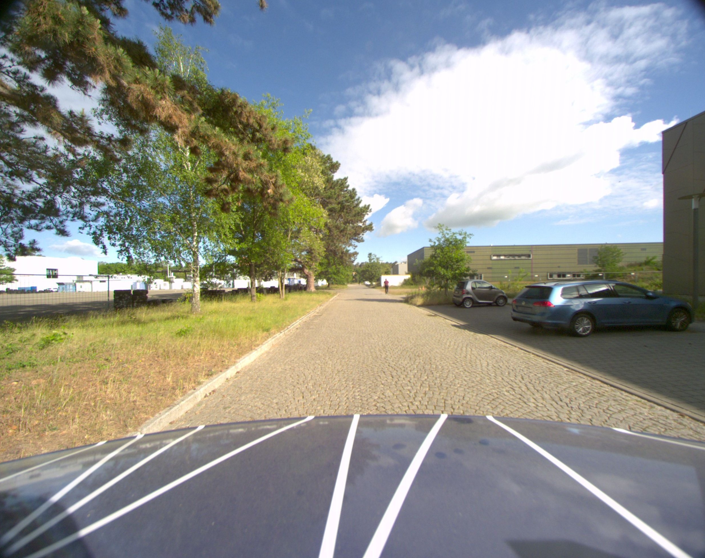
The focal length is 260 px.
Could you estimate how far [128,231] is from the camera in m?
9.01

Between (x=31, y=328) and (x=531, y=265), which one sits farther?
(x=531, y=265)

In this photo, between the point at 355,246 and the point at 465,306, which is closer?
the point at 465,306

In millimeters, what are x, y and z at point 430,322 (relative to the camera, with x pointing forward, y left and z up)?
(10487, -3213, -1782)

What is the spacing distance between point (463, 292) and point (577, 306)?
7500 mm

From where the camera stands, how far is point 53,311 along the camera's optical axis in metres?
16.9

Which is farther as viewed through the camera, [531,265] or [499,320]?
[531,265]

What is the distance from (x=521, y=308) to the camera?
24.8 feet

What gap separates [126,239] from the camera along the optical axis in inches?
392

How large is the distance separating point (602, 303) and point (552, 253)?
7816 centimetres

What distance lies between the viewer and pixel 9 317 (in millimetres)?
13730

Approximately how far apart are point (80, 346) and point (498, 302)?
53.5ft

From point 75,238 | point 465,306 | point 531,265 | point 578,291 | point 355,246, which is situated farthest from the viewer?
point 531,265

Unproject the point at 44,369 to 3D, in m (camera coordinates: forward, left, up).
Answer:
(4.25, 4.96, -1.46)

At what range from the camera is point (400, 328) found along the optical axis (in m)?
9.17

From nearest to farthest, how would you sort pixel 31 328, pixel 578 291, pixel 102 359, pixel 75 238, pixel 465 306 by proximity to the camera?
pixel 102 359, pixel 578 291, pixel 31 328, pixel 75 238, pixel 465 306

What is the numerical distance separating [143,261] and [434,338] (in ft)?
36.0

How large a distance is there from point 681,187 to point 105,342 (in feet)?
88.4

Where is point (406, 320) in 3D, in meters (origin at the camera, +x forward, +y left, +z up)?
(10.82, -2.33, -1.77)

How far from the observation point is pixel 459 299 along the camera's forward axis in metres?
14.4

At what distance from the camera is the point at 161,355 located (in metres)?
5.06

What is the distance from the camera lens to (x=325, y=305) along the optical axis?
1862cm

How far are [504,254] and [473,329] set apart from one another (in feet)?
232
